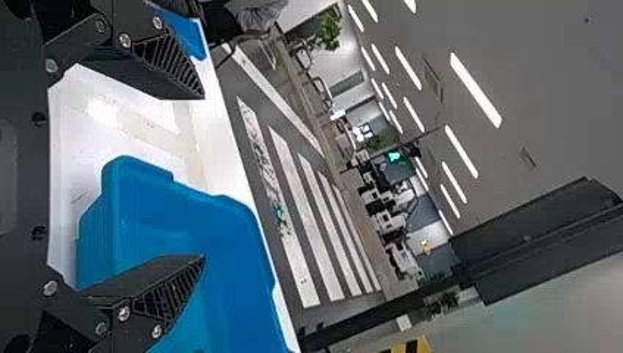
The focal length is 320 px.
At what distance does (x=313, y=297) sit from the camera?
9.344 ft

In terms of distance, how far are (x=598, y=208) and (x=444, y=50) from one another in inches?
158.88

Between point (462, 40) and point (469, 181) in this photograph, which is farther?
point (469, 181)

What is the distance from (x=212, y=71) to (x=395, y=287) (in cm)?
700.5

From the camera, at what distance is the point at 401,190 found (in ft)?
33.140

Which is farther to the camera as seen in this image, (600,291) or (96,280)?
(600,291)

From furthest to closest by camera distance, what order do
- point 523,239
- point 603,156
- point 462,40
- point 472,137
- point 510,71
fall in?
point 472,137 → point 462,40 → point 510,71 → point 603,156 → point 523,239

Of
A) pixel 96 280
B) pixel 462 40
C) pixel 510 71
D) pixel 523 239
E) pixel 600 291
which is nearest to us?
pixel 96 280

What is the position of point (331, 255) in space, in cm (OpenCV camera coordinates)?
(18.8, 101.7, 404.9)

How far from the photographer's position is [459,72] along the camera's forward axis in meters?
4.588

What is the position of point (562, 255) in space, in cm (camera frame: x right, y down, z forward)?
(110.3, 36.0, 142.0)

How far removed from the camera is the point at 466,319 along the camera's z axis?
208.0 centimetres

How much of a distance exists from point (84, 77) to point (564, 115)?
11.775 ft

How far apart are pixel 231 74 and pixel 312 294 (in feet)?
8.388

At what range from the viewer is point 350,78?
8.125 m

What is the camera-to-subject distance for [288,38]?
8121mm

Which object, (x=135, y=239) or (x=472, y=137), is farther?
(x=472, y=137)

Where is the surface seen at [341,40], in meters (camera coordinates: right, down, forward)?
(0.633, -3.397, 8.032)

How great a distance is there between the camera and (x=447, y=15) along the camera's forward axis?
164.04 inches

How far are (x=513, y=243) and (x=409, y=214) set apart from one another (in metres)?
8.871

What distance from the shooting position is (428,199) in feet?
32.865

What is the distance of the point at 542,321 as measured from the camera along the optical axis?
1.882m

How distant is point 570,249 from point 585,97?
1.807m
